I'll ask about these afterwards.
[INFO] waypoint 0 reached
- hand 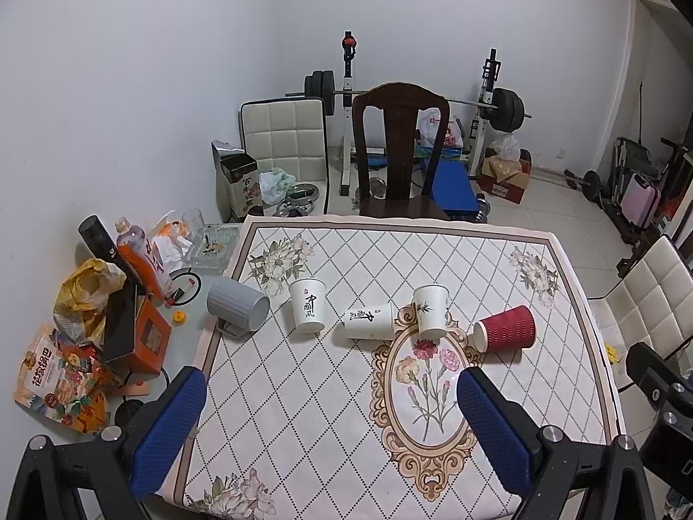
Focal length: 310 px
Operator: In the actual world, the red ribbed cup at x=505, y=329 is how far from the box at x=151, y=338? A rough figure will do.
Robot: 0.68 m
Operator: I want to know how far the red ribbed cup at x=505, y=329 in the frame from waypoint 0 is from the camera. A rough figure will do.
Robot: 0.49 m
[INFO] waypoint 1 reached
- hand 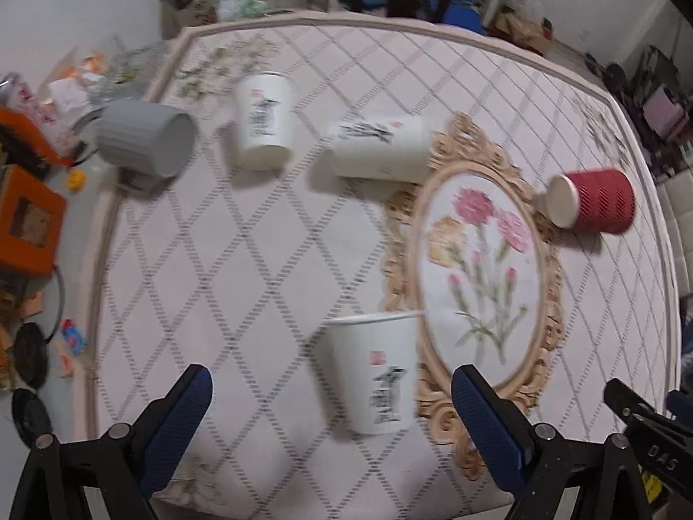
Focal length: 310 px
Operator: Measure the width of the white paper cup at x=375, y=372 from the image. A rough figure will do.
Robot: 0.06 m
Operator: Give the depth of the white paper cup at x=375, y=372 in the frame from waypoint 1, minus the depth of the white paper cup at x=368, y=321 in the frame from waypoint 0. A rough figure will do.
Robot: -0.33 m
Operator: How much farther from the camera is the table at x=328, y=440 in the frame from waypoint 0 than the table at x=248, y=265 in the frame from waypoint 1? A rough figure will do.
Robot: 0.17 m
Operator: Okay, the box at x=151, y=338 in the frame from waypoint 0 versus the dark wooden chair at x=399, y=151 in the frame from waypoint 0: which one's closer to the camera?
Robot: The box
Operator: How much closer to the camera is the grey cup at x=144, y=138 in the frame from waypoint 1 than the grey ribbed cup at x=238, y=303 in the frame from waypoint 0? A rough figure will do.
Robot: 0.31 m
